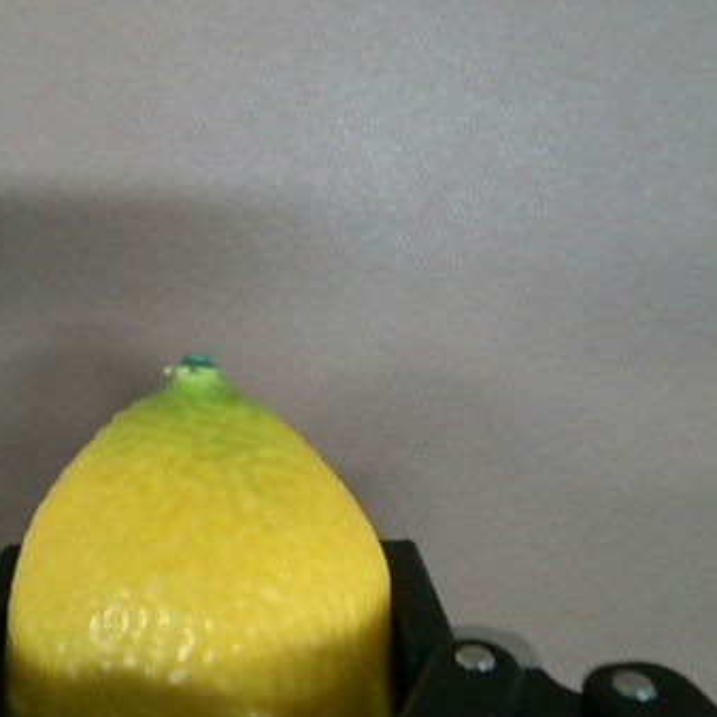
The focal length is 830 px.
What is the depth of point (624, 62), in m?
0.198
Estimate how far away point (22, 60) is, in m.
0.190
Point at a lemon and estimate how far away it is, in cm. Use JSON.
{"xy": [201, 598], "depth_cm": 10.7}
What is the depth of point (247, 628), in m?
0.107
